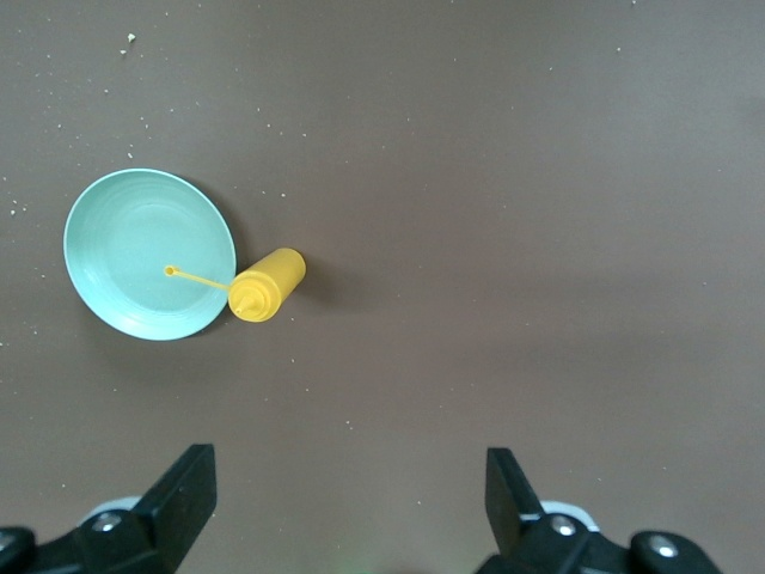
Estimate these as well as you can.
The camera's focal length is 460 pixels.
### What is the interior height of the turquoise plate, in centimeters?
2.0

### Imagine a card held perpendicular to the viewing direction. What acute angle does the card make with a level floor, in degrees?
13

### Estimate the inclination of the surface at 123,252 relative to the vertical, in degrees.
88

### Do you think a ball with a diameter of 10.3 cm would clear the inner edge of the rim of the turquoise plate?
Yes.

